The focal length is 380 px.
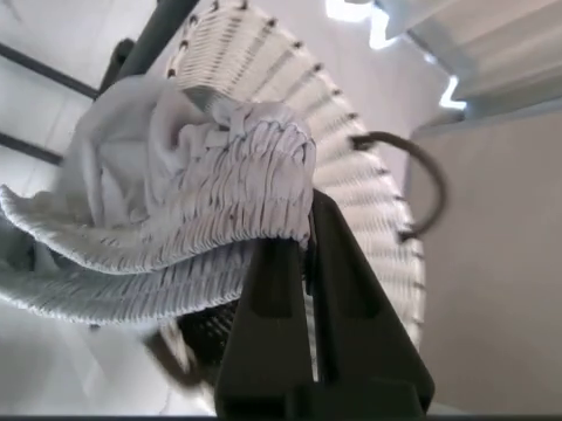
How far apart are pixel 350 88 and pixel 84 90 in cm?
72.9

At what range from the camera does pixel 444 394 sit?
37.72 inches

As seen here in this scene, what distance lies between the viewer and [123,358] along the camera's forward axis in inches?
27.78

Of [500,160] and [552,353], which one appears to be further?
[500,160]

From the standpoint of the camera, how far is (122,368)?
2.307 ft

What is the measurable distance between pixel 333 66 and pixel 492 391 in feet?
3.023

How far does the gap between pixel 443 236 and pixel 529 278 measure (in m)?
0.239

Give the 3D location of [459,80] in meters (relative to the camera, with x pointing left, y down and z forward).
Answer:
(-0.634, -0.465, 1.366)

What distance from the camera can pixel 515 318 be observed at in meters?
0.890

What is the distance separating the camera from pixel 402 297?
1.637 ft

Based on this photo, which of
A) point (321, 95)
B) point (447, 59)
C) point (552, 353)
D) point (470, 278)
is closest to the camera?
point (321, 95)

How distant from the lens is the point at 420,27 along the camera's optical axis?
1230mm

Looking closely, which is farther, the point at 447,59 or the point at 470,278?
the point at 447,59

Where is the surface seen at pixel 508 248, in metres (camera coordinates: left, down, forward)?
(-0.559, 0.094, 0.947)

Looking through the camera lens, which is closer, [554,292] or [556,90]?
[554,292]

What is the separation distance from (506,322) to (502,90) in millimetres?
767

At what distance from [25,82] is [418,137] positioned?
1.080 metres

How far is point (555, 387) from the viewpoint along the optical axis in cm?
79.7

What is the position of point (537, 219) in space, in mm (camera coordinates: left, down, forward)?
(-611, 21, 918)

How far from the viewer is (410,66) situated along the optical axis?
1289 millimetres

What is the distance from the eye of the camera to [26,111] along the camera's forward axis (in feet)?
2.123

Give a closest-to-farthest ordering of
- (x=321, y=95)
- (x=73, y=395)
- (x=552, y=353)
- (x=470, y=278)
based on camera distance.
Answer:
(x=321, y=95)
(x=73, y=395)
(x=552, y=353)
(x=470, y=278)

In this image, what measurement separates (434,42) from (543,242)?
0.742 m
